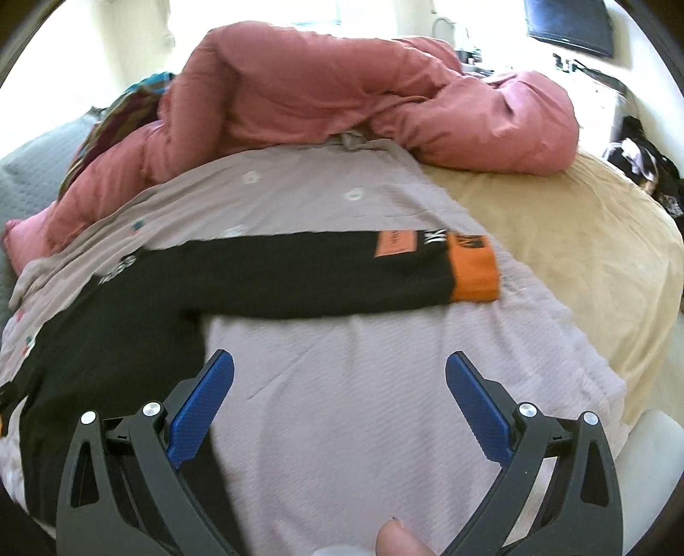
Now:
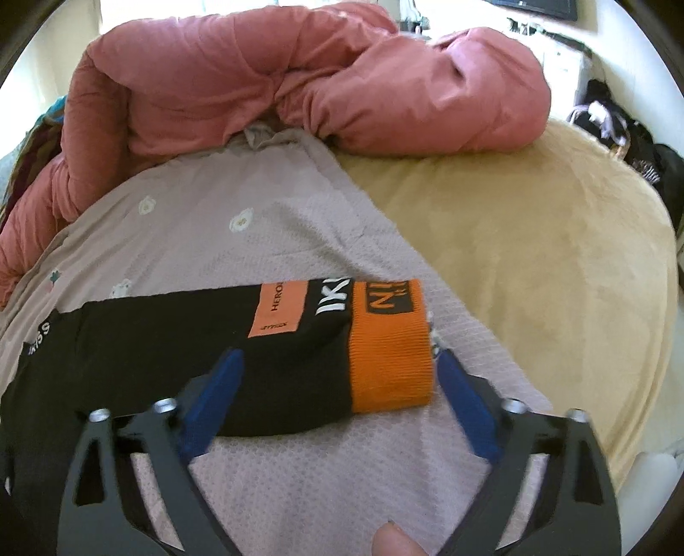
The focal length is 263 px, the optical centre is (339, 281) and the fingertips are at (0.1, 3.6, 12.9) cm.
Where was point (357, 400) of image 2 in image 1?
[455, 286]
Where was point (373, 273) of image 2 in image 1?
[457, 230]
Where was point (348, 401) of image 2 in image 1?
[450, 285]
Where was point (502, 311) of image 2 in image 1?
[536, 264]
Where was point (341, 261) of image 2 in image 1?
[436, 221]
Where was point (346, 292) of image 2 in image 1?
[444, 234]
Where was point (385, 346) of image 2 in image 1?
[470, 261]
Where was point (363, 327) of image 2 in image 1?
[456, 252]
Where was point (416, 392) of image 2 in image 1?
[490, 287]
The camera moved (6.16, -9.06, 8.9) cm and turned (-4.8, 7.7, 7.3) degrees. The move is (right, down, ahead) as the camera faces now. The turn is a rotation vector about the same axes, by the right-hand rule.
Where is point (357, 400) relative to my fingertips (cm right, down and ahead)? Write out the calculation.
In image 1: (455, 286)
Lens distortion: small
Corrected for the turn = (455, 286) rotated by (4.8, -7.7, -7.3) degrees = (414, 252)
Disparity in y = 252 − 400 = -148 px
Pixels from centre = 252 − 281 = -29 px
Depth = (focal length × move down − pixels from centre × move ahead) / disparity = (263 × (-9.06) − (-29) × 8.9) / (-148) = (-2382.78 − (-258.1)) / (-148) = -2124.68 / (-148) = 14.4 cm
Right of the camera ≈ 1.0 cm
Down from the camera ≈ 7.0 cm
Offset = (right, down, depth) − fingertips = (1.0, 7.0, 14.4) − (0.1, 3.6, 12.9) = (0.9, 3.4, 1.5) cm
Would closing now pinch that exact spot? no
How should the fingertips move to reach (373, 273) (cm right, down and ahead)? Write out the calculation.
In image 1: (457, 230)
Lens distortion: too large to triangulate
Depth by eye ≈ 19.6 cm
Right of the camera = (x − centre x) × depth / focal length = (373 − 339) × 19.6 / 263 = 2.5 cm
Down from the camera = (y − centre y) × depth / focal length = (273 − 281) × 19.6 / 263 = -0.6 cm
Offset = (right, down, depth) − fingertips = (2.5, -0.6, 19.6) − (0.1, 3.6, 12.9) = (2.4, -4.2, 6.7) cm
Would closing now pinch that exact spot? no
